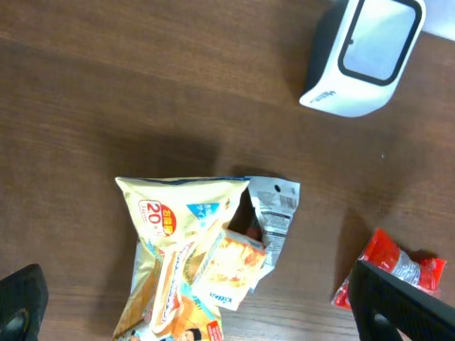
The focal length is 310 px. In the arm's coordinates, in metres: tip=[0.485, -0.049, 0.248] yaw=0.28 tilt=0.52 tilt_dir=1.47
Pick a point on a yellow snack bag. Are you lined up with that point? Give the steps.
Yellow snack bag: pixel (183, 208)
Spot straight below the gripper: (155, 213)
Offset right in the image ≈ 0.026 m
Offset up in the image ≈ 0.004 m
Image right, in the arm's axes = (cos(yaw), sin(yaw)) = (cos(0.28), sin(0.28)) = (0.961, 0.276)
Image up, in the arm's axes = (-sin(yaw), cos(yaw)) = (-0.276, 0.961)
Move = offset right × image right + offset up × image up = 0.026 × (0.961, 0.276) + 0.004 × (-0.276, 0.961) = (0.024, 0.011) m
Goal = tip + move = (0.485, -0.049) + (0.024, 0.011) = (0.509, -0.038) m
Distance to move = √(0.024² + 0.011²) = 0.026 m
Lined up (within 0.02 m)? 0.026 ≥ 0.02, so no
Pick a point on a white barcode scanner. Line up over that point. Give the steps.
White barcode scanner: pixel (368, 28)
Spot straight below the gripper: (155, 213)
Offset right in the image ≈ 0.214 m
Offset up in the image ≈ 0.187 m
Image right, in the arm's axes = (cos(yaw), sin(yaw)) = (cos(0.28), sin(0.28)) = (0.961, 0.276)
Image up, in the arm's axes = (-sin(yaw), cos(yaw)) = (-0.276, 0.961)
Move = offset right × image right + offset up × image up = 0.214 × (0.961, 0.276) + 0.187 × (-0.276, 0.961) = (0.154, 0.239) m
Goal = tip + move = (0.485, -0.049) + (0.154, 0.239) = (0.639, 0.190) m
Distance to move = √(0.154² + 0.239²) = 0.284 m
Lined up already (within 0.02 m)? 0.284 ≥ 0.02, so no
